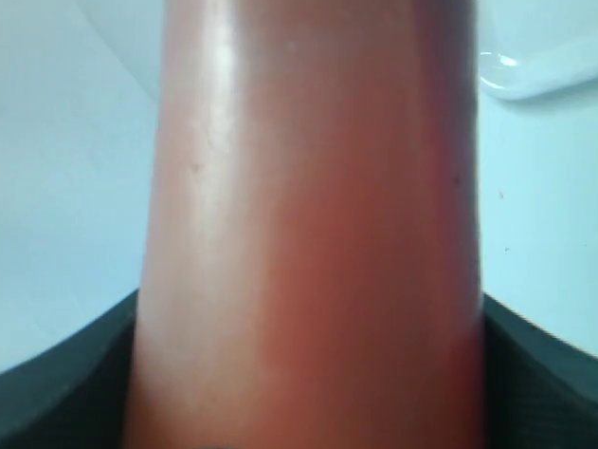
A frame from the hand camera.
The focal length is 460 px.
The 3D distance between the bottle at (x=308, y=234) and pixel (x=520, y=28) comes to 20.6cm.
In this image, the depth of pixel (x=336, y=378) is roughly 7.3cm.
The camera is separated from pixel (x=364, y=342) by 7.4cm.
